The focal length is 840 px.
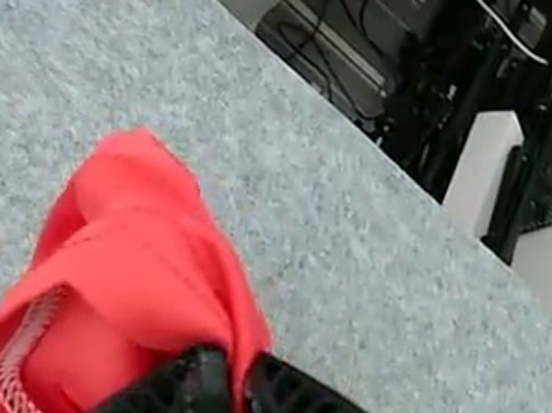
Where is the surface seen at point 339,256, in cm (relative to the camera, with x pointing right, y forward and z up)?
(3.3, 43.4, -2.6)

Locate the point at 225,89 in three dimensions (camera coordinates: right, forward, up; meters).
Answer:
(-0.026, 0.435, 0.060)

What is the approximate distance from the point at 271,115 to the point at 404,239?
0.10 m

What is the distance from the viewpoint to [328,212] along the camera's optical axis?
0.44 metres

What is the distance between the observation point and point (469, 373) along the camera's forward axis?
0.45 m

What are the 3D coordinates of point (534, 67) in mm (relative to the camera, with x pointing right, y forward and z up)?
(364, 1202, 195)

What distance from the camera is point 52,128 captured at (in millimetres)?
384

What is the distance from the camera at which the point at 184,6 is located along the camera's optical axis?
0.44 metres

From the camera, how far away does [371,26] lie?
4.315 feet

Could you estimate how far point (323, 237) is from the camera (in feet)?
1.42

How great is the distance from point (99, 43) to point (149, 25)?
0.03m

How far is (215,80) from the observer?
43.4 centimetres

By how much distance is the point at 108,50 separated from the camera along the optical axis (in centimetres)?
41.0

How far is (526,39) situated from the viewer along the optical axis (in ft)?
4.16
